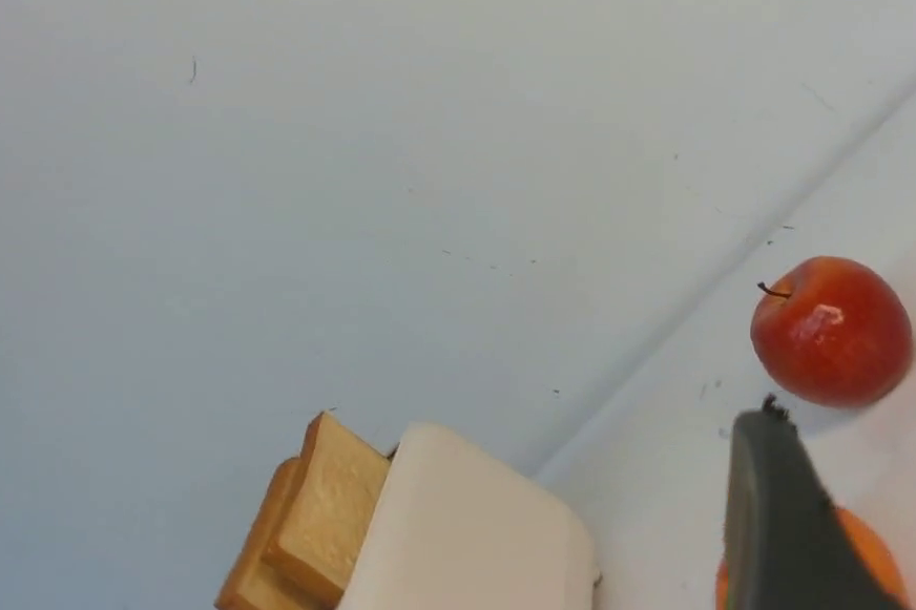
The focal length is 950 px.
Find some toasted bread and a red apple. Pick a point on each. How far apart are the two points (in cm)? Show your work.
Toasted bread: pixel (329, 510), depth ~ 54.5 cm
Red apple: pixel (830, 331), depth ~ 50.1 cm
Gap across the image ~ 29.1 cm
Depth gap = 54.5 - 50.1 = 4.4 cm
Straight-line distance = sqrt(gap across the image**2 + depth gap**2) = sqrt(29.1**2 + 4.4**2) = 29.4 cm
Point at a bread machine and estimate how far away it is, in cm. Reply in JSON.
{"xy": [465, 526], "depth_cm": 58.4}
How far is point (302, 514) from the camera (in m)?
0.530
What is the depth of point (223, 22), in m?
0.743
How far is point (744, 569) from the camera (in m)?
0.082
